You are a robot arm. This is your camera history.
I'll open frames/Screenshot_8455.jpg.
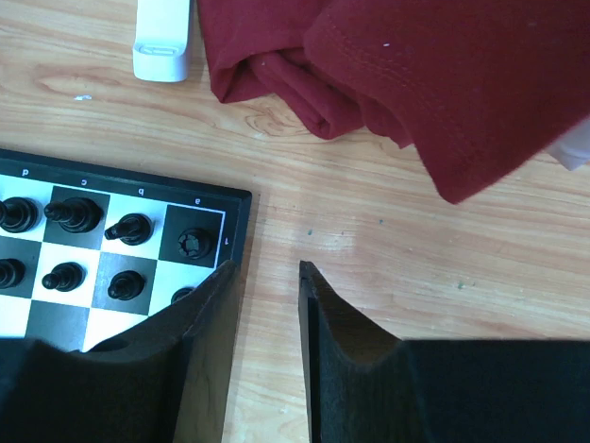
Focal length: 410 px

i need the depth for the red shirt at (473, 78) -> About 115 millimetres.
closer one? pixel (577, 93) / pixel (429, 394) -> Pixel (429, 394).
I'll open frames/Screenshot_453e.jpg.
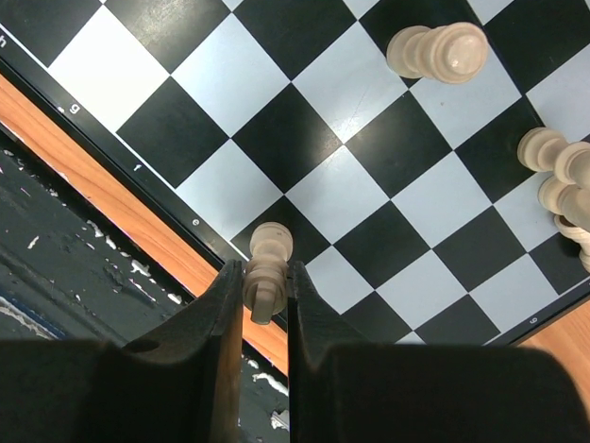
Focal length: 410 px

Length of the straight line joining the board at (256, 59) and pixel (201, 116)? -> About 29 millimetres.
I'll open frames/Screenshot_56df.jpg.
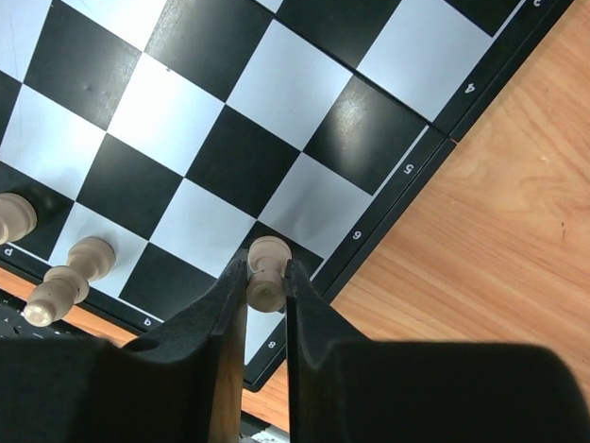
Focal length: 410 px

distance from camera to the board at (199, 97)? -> About 138 millimetres.
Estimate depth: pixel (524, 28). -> About 130 millimetres.
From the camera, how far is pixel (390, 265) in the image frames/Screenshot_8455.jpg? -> About 258 millimetres.
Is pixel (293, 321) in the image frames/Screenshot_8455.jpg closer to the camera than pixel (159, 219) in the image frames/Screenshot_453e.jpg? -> Nope.
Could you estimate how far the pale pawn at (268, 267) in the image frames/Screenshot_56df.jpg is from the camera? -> About 138 millimetres.
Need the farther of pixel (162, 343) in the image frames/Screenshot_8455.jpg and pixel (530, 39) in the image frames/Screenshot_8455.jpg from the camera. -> Pixel (530, 39) in the image frames/Screenshot_8455.jpg.
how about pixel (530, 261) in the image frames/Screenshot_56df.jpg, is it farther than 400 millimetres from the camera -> Nope.
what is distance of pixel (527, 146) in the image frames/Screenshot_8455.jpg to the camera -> About 109 millimetres.
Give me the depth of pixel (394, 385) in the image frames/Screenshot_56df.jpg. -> About 32 millimetres.
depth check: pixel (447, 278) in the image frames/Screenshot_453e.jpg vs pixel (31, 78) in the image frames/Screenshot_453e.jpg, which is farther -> Pixel (447, 278) in the image frames/Screenshot_453e.jpg.
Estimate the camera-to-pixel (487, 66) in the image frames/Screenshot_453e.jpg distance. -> About 152 millimetres.
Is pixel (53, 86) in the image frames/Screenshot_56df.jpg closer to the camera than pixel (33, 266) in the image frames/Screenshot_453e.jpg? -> Yep.
